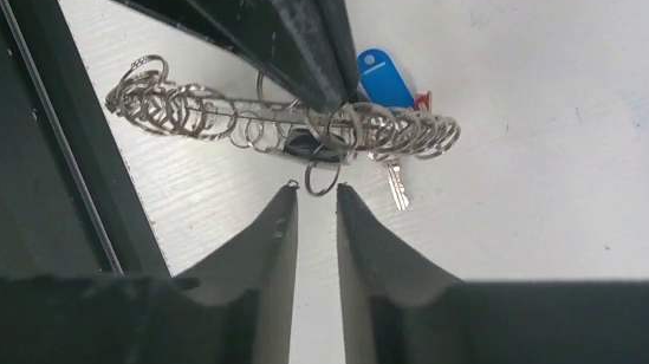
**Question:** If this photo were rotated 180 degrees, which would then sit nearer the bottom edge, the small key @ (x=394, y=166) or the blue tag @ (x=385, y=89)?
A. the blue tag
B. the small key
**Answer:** A

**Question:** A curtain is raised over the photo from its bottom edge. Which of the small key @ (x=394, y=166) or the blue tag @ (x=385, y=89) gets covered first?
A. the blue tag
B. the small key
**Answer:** B

